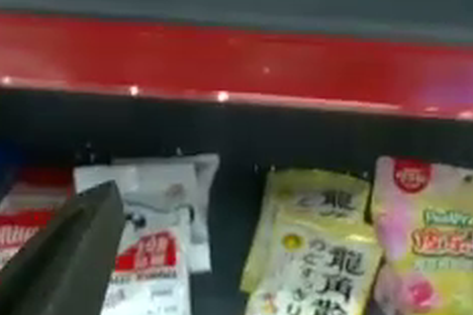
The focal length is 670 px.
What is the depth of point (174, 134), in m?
0.852
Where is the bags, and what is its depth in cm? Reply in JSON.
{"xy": [318, 279], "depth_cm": 75.0}
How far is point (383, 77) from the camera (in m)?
0.376
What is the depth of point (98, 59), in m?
0.382
